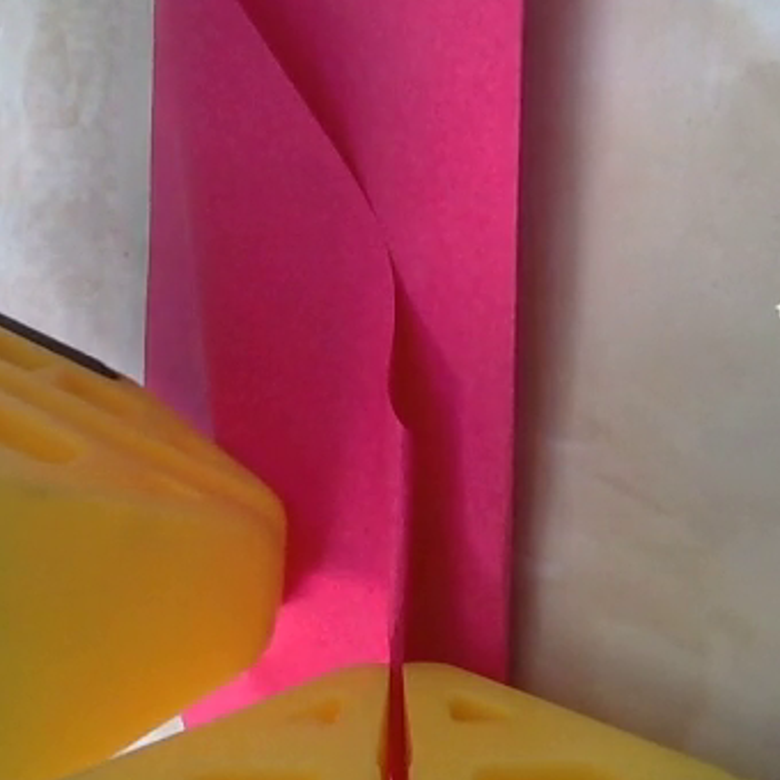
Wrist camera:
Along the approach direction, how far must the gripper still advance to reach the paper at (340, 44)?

36 mm from the fingertips.

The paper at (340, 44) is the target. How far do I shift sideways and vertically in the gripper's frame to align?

Go 7 mm left and 61 mm up.

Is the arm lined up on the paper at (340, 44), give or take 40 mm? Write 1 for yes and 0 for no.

0

